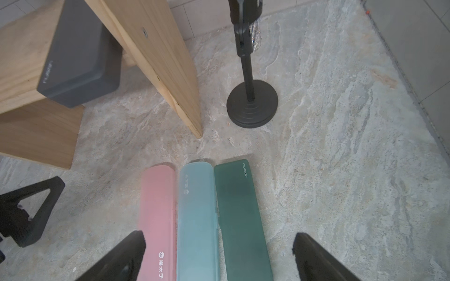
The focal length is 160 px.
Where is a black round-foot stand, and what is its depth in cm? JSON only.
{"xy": [250, 114], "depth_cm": 33.9}
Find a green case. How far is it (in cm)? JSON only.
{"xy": [247, 262], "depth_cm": 25.4}
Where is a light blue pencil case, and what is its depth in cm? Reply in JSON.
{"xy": [197, 237], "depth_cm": 29.1}
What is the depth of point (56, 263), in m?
0.356
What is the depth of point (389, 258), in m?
0.228
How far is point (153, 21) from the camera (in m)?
0.223
